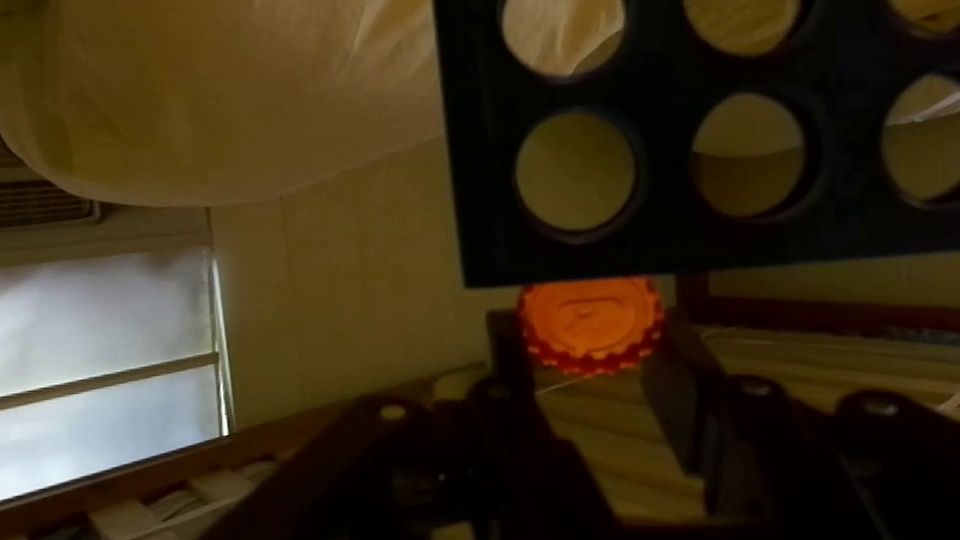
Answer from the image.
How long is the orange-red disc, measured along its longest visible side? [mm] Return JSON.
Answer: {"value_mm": 31}
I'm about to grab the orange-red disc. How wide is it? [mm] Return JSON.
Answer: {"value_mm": 20}
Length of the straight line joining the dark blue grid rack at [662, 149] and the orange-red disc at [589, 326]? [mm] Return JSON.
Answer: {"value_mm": 39}
